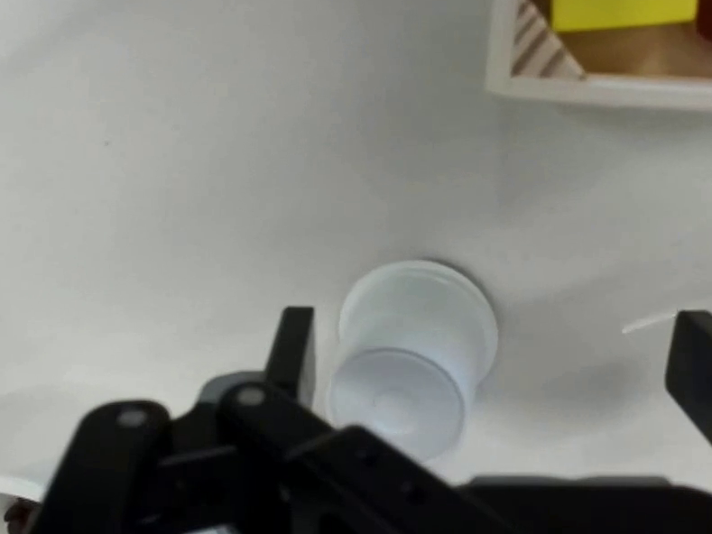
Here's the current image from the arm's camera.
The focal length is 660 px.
How far apart, point to point, are the surface at column 531, row 102 and the cup at pixel column 405, row 361 (mm)? A rough figure will do. Number only.
79
Guess how far the cup at pixel column 405, row 361 is from the lens. Report lengths in mm. A rough figure will do. Number only.
162
How far does the surface at column 407, row 379 lie from the point of view of this shot (mm)? A rough figure will do. Number only.
163
From where this photo was taken, how far away is the surface at column 550, row 427 (mm)? A rough figure will do. Number only.
208
